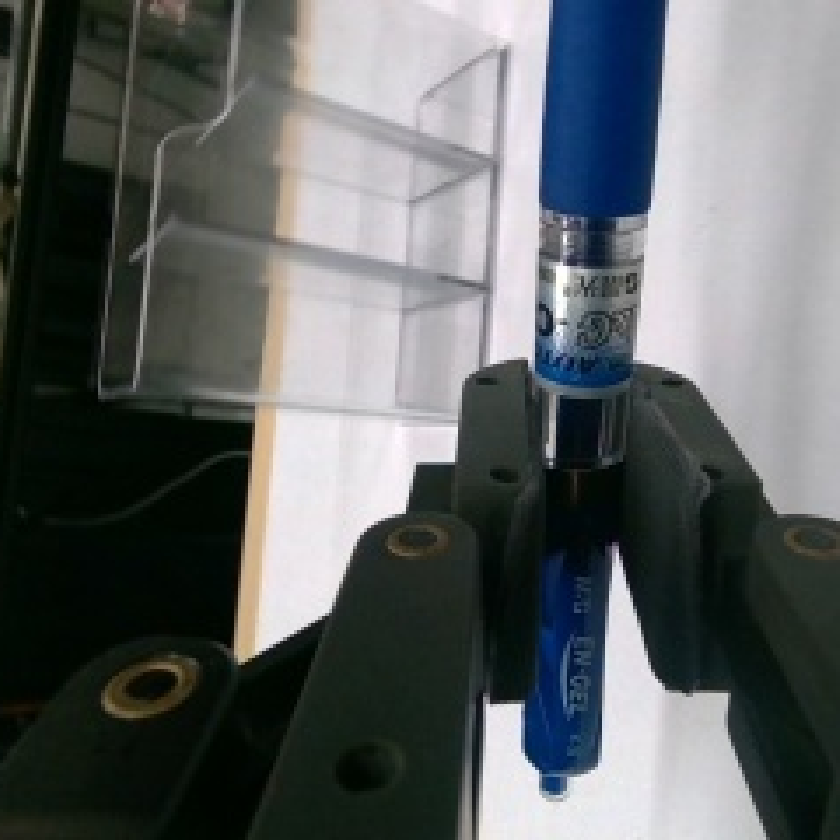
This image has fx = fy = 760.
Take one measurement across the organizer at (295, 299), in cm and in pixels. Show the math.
Physical span ≈ 11.4 cm
Edge pixels: (117, 193), (491, 216)
Span in pixels = √((491 − 117)² + (216 − 193)²) = 375 px
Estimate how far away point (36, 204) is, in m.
0.99
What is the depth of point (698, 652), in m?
0.08
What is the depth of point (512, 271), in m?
0.24
